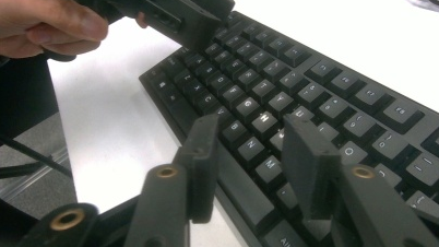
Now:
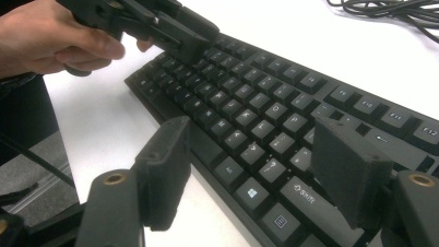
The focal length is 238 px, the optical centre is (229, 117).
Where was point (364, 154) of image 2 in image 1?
on the gripper
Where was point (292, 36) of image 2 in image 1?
[352, 33]
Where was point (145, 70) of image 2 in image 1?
[164, 67]
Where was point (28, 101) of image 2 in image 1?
[39, 74]
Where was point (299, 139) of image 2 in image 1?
hidden
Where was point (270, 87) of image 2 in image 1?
[336, 114]
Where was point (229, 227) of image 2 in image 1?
out of view
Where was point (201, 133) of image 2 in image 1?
[242, 173]
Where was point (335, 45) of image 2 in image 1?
[417, 51]
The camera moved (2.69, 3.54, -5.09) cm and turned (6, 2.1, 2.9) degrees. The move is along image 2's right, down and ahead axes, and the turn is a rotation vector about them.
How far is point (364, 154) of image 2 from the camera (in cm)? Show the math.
Match in image 1: it moves with the camera, so can't triangulate
Depth ~ 6.9 cm
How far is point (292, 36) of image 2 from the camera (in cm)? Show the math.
Match in image 1: (352, 33)
Lens distortion: small
With the camera's turn undone = (352, 33) rotated by (-6, -2.1, -2.9) degrees = (334, 56)
Shift in x = 334 - 292 = 42 px
Pixels from centre = 334 - 229 = 105 px
Depth = (focal length * move right - pixels from centre * move ahead) / shift = (238 * 2.69 - 105 * (-5.09)) / 42 = (640.22 - (-534.45)) / 42 = 1174.67 / 42 = 28.0 cm
